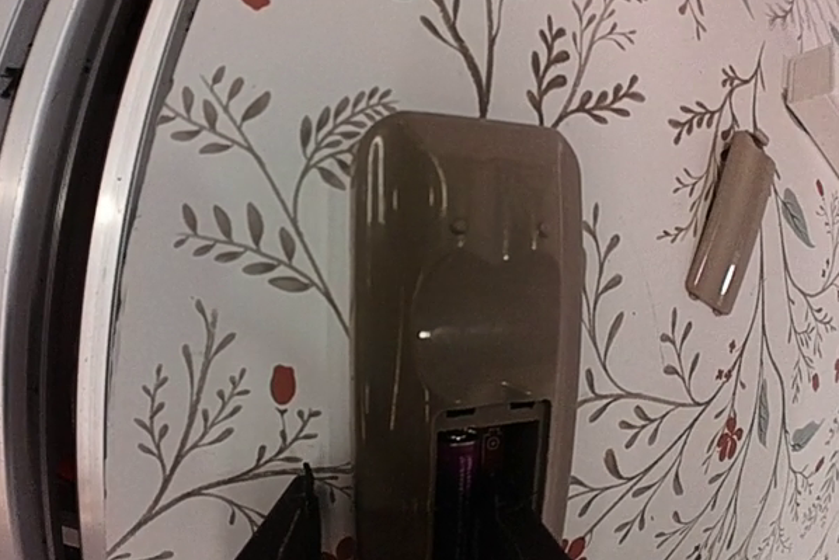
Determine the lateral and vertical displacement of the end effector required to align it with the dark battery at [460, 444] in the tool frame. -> 11 mm right / 19 mm up
